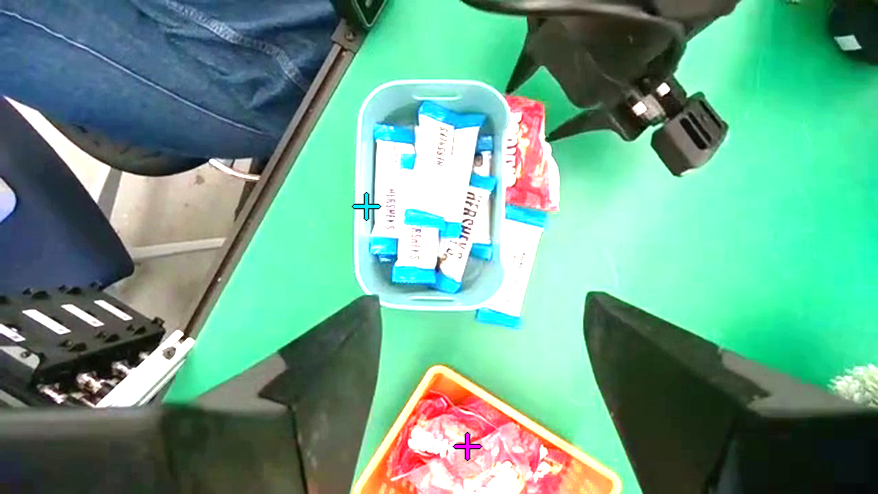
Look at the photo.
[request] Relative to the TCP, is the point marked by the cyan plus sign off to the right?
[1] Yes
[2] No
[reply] 2
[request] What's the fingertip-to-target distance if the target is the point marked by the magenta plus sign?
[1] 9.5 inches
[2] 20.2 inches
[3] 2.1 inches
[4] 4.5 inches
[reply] 1
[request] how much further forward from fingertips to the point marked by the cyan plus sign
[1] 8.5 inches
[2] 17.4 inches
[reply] 1
